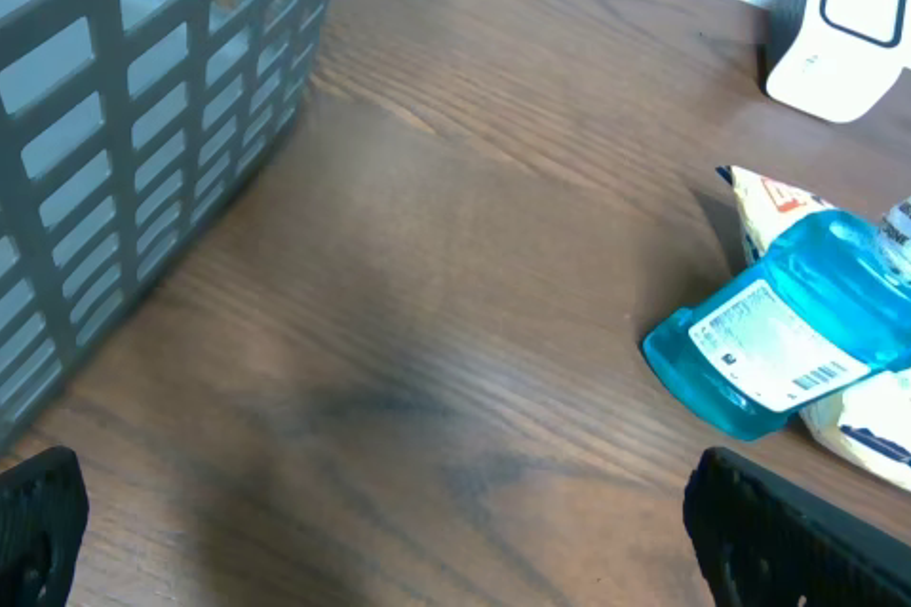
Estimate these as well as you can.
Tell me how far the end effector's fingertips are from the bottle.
Around 0.251m, I'd say.
